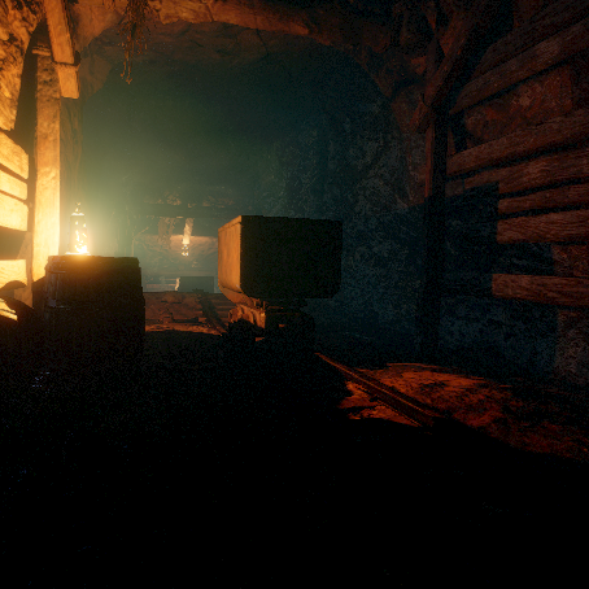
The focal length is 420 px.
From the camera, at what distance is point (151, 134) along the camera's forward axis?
33.0 ft

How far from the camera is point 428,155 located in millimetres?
4987

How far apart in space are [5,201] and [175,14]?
2.67 metres

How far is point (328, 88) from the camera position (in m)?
7.80

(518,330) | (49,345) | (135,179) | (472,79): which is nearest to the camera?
(49,345)

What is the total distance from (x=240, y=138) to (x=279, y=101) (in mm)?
2336

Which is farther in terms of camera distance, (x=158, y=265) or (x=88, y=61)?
(x=158, y=265)

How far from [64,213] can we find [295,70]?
472 cm

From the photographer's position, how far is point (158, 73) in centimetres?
738

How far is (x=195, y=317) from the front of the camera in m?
7.28

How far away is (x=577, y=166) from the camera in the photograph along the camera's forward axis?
11.6 ft

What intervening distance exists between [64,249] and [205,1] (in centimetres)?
440

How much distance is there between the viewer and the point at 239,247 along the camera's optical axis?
3.87 metres

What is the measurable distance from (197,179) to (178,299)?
20.4 feet

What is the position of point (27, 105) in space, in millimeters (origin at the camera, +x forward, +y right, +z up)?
(3851, -2650, 1875)

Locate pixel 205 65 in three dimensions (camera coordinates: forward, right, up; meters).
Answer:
(7.15, -1.59, 4.05)

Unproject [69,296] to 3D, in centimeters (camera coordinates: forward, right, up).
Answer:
(274, -156, -1)

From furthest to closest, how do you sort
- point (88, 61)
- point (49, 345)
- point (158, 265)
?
1. point (158, 265)
2. point (88, 61)
3. point (49, 345)

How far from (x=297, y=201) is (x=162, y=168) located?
13.9 feet

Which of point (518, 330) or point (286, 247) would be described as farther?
point (518, 330)

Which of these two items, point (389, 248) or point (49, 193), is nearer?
point (49, 193)

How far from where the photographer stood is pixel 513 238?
13.5 ft

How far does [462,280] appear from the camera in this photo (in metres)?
4.73
